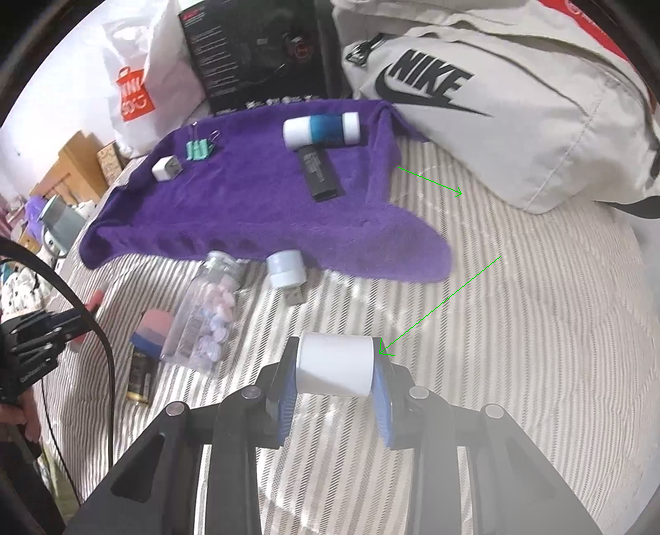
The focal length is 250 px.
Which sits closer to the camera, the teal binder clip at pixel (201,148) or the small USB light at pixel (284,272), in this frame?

small USB light

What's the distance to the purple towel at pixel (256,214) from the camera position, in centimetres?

20.9

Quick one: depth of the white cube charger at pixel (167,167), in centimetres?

25.3

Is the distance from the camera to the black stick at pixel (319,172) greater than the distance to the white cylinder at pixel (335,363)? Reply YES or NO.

YES

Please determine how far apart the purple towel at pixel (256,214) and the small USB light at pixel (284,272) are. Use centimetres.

8.3

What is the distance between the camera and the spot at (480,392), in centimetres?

12.4

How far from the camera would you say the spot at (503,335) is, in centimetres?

13.8

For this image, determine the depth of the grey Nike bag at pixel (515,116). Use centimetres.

12.4

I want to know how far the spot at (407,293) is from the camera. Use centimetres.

16.2

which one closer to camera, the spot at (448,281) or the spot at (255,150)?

spot at (448,281)

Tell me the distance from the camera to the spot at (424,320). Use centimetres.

15.2

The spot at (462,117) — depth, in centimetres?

16.7

